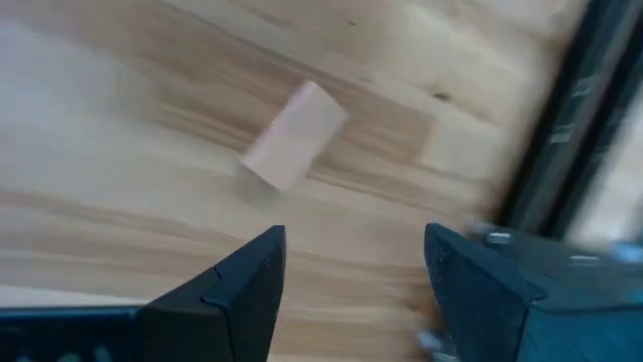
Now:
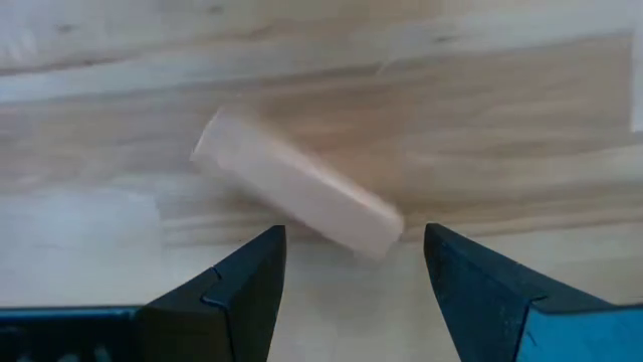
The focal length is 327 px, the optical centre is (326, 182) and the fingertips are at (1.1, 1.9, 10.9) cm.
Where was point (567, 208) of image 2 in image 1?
[381, 186]
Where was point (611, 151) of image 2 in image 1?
[409, 168]
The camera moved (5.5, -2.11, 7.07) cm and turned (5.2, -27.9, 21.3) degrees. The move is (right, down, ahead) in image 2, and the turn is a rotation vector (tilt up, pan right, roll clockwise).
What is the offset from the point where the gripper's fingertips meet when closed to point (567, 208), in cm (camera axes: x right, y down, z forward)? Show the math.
Match in image 1: (381, 186)
Lens distortion: small
Corrected for the turn = (381, 186) rotated by (-5.2, 27.9, -21.3) degrees = (576, 160)
Shift in y = 160 - 208 = -48 px
Pixels from centre = 160 - 182 = -22 px
Depth = (focal length · move down - pixels from centre · move ahead) / shift = (327 · (-2.11) - (-22) · 7.07) / (-48) = (-689.97 - (-155.54)) / (-48) = -534.43 / (-48) = 11.1 cm
Right of the camera = (x - centre x) · depth / focal length = (567 - 326) · 11.1 / 327 = 8.2 cm
Down from the camera = (y - centre y) · depth / focal length = (208 - 182) · 11.1 / 327 = 0.9 cm
From the fingertips = (right, down, depth) - fingertips = (8.2, 0.9, 11.1) - (1.1, 1.9, 10.9) = (7.1, -1.0, 0.2) cm
Between the fingers? no
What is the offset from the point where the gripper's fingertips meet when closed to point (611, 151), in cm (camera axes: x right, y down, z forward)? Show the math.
Match in image 1: (409, 168)
Lens distortion: small
Corrected for the turn = (409, 168) rotated by (-5.2, 27.9, -21.3) degrees = (607, 125)
Shift in y = 125 - 151 = -26 px
Pixels from centre = 125 - 182 = -57 px
Depth = (focal length · move down - pixels from centre · move ahead) / shift = (327 · (-2.11) - (-57) · 7.07) / (-26) = (-689.97 - (-402.99)) / (-26) = -286.98 / (-26) = 11.0 cm
Right of the camera = (x - centre x) · depth / focal length = (611 - 326) · 11.0 / 327 = 9.6 cm
Down from the camera = (y - centre y) · depth / focal length = (151 - 182) · 11.0 / 327 = -1.0 cm
From the fingertips = (right, down, depth) - fingertips = (9.6, -1.0, 11.0) - (1.1, 1.9, 10.9) = (8.5, -2.9, 0.1) cm
Between the fingers? no
